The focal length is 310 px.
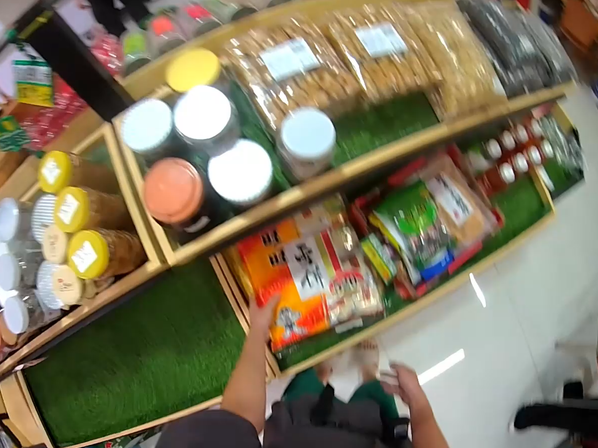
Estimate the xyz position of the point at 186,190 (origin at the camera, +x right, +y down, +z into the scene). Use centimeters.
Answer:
(-16.2, -5.1, 42.6)

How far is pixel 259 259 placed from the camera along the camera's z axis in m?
0.80

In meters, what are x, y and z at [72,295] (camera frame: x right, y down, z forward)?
(-0.353, 0.097, 0.375)

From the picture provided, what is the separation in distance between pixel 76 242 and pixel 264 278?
0.50 metres

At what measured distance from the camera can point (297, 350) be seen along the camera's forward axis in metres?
0.84

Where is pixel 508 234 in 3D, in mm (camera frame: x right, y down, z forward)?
(747, 12, 920)

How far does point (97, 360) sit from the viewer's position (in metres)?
0.84

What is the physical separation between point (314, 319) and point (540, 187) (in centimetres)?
101.9

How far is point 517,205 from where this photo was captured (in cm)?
93.4

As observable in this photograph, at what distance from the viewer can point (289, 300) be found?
0.78 m

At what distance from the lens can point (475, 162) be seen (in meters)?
0.86

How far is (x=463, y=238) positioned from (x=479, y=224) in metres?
0.06

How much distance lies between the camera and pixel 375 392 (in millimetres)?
786

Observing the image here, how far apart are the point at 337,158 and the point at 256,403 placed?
1.497 ft

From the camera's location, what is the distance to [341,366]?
1.41 m

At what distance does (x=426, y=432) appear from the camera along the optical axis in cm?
43.1
